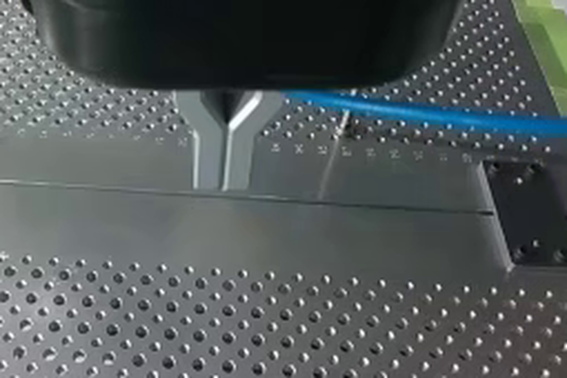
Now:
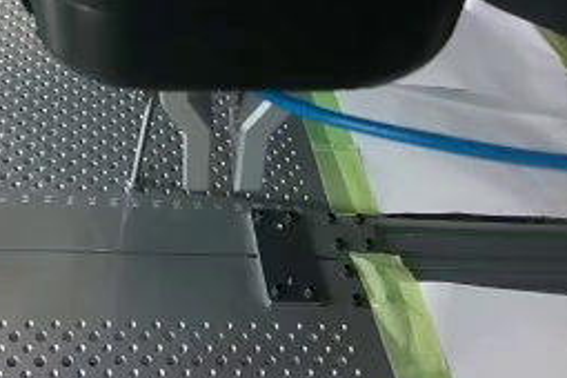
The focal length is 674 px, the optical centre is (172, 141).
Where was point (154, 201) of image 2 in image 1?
[368, 149]
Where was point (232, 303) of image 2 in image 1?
[466, 264]
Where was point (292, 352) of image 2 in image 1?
[542, 322]
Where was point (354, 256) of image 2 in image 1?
out of view
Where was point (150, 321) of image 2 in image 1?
[374, 279]
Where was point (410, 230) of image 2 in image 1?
out of view
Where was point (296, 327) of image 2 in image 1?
[546, 295]
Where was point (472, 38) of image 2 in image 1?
out of view
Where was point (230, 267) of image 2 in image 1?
[461, 225]
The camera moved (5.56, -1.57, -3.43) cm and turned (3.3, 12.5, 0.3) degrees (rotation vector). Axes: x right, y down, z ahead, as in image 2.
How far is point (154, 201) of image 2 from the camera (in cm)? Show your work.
Same point in image 1: (368, 149)
Lens distortion: small
With the camera's turn undone = (368, 149) rotated by (-3.3, -12.5, -0.3) degrees = (216, 186)
Parallax in x = 216 - 154 = 62 px
Pixels from centre = 216 - 172 = 44 px
Depth = (focal length · move right - pixels from centre · move ahead) / parallax = (674 · 5.56 - 44 · (-3.43)) / 62 = (3747.44 - (-150.92)) / 62 = 3898.36 / 62 = 62.9 cm
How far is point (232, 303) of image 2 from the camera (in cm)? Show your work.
Same point in image 1: (466, 264)
Lens distortion: small
With the camera's turn undone = (466, 264) rotated by (-3.3, -12.5, -0.3) degrees = (307, 294)
Parallax in x = 307 - 232 = 75 px
Pixels from centre = 307 - 172 = 135 px
Depth = (focal length · move right - pixels from centre · move ahead) / parallax = (674 · 5.56 - 135 · (-3.43)) / 75 = (3747.44 - (-463.05)) / 75 = 4210.49 / 75 = 56.1 cm
